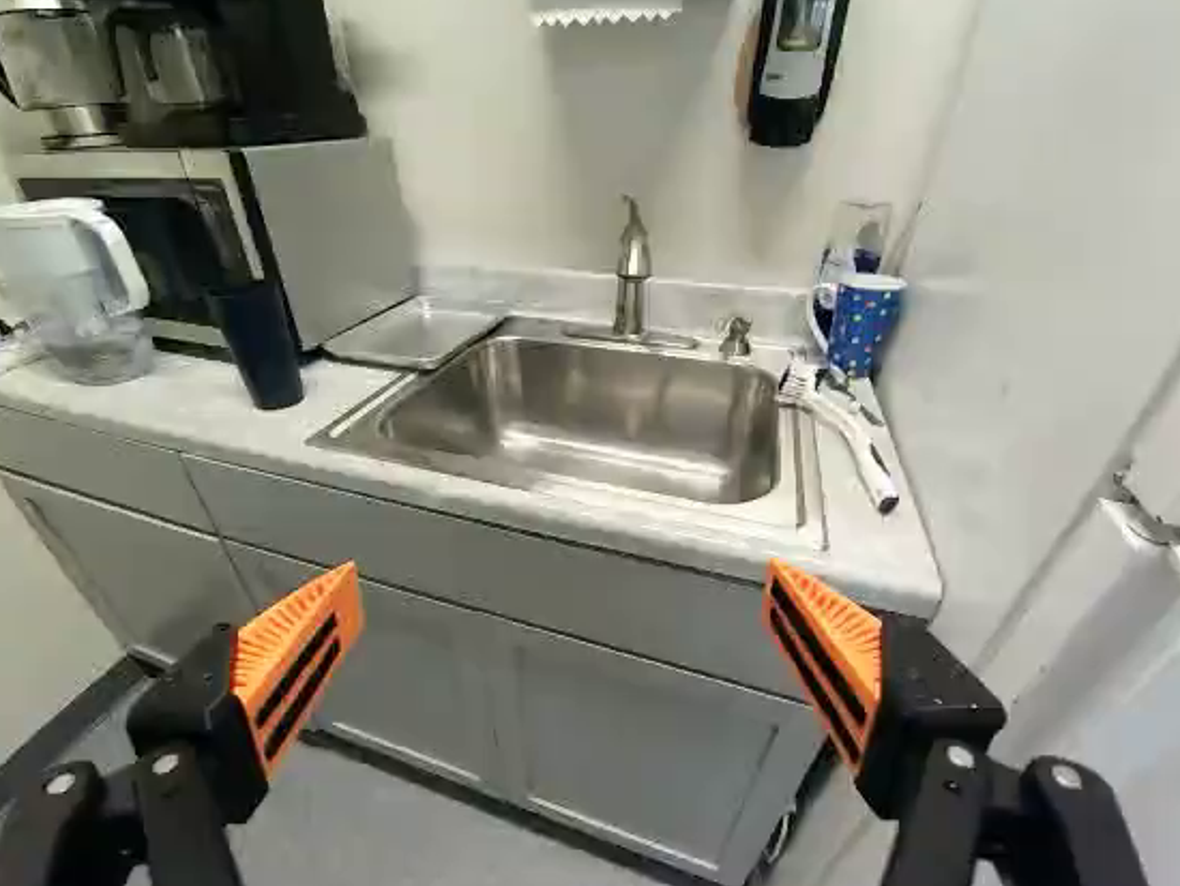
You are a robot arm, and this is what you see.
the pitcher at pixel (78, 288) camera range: 696 mm
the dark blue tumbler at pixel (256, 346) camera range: 672 mm
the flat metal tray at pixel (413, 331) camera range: 944 mm
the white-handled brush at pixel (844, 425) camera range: 640 mm
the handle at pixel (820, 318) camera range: 814 mm
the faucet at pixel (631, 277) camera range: 889 mm
